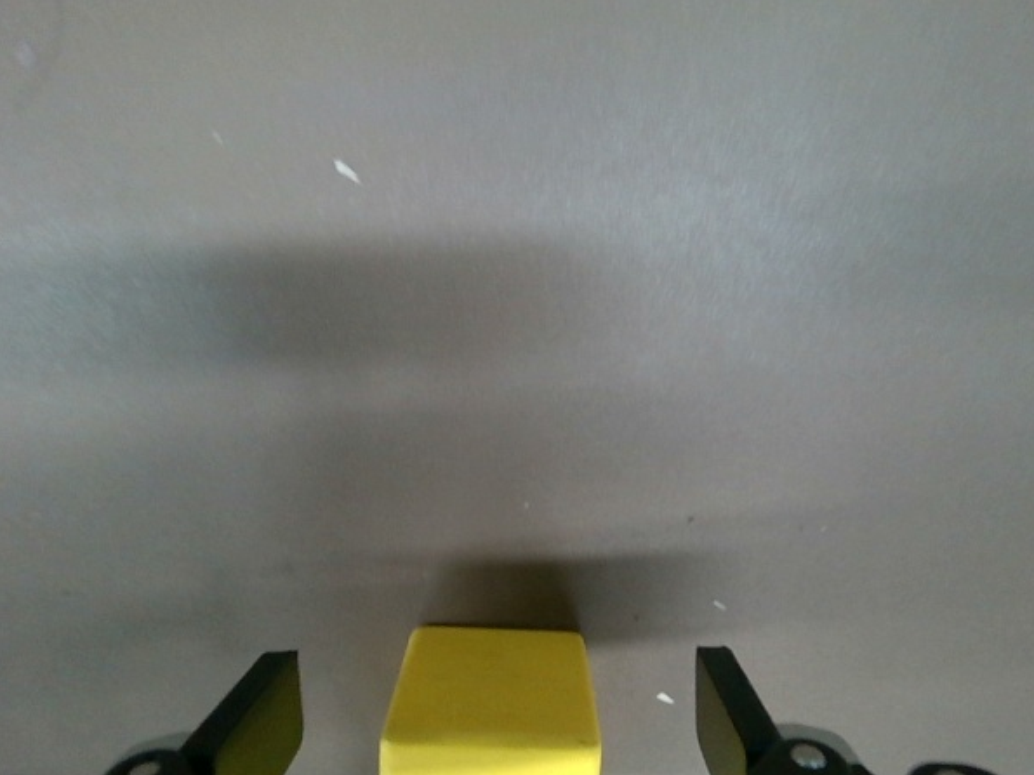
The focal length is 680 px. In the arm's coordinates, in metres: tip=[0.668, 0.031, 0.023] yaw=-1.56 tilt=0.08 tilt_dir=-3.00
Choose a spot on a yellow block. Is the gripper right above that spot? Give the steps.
Yellow block: at (490, 728)
Where the gripper would land: (502, 609)
Gap right in the picture ≈ -0.002 m
Gap up in the picture ≈ -0.008 m
Picture right, in the arm's axes = (cos(yaw), sin(yaw)) = (cos(-1.56), sin(-1.56)) = (0.011, -1.000)
Picture up, in the arm's axes = (-sin(yaw), cos(yaw)) = (1.000, 0.011)
Move = gap right × picture right + gap up × picture up = -0.002 × (0.011, -1.000) + (-0.008) × (1.000, 0.011) = (-0.008, 0.002) m
Goal = tip + move = (0.668, 0.031) + (-0.008, 0.002) = (0.660, 0.033) m
Length of the move = √((-0.008)² + 0.002²) = 0.008 m
Lined up (within 0.02 m)? 0.008 < 0.02, so yes
